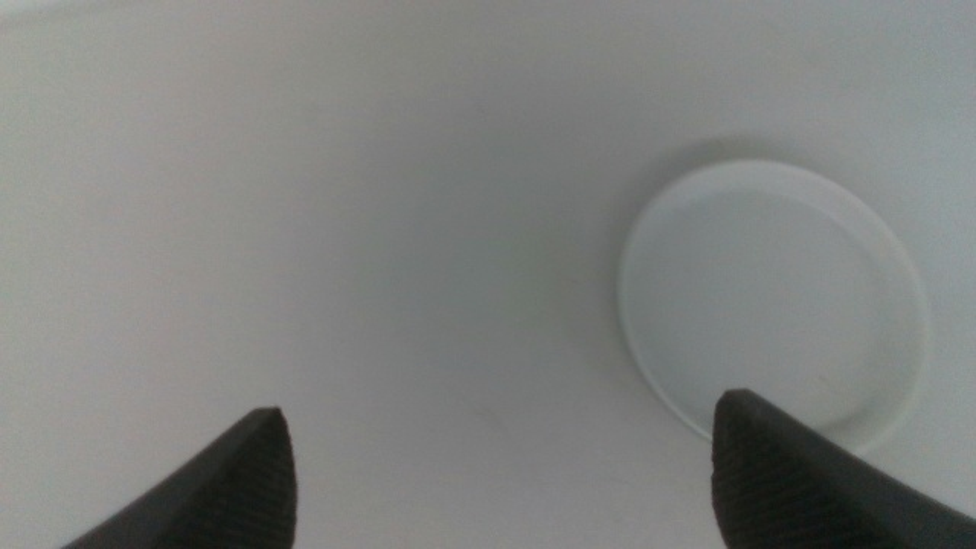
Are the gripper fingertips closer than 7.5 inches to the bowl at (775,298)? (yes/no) no
